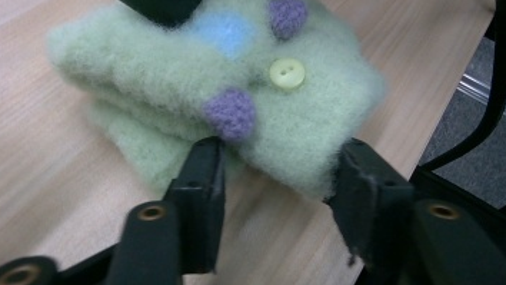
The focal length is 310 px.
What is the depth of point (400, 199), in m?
0.068
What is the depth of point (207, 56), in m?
0.101
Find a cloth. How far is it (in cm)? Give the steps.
Position in the image: (286, 102)
Edge pixels: (59, 70), (383, 88)
Span in the image = sqrt((383 - 59)^2 + (88 - 70)^2) = 324 px
Actual span: about 11.1 cm
Depth = focal length * actual span / span in the image = 310 * 11.1 / 324 = 10.6 cm
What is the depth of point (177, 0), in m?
0.104
